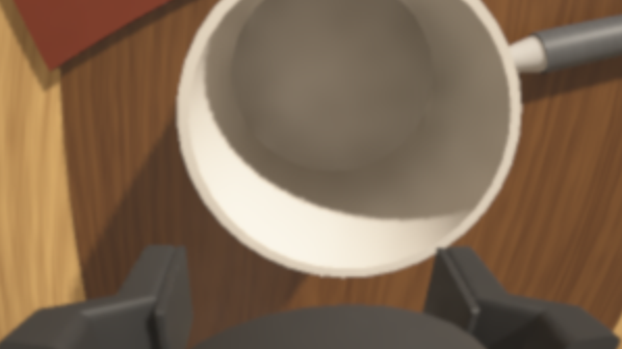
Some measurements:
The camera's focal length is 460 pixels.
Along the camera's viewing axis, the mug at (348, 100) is 19.4cm out.
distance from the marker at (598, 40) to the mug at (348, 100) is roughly 11.7cm
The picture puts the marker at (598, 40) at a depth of 17.0cm.
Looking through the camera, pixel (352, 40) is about 18.5cm away.
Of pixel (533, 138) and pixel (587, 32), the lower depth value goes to pixel (587, 32).
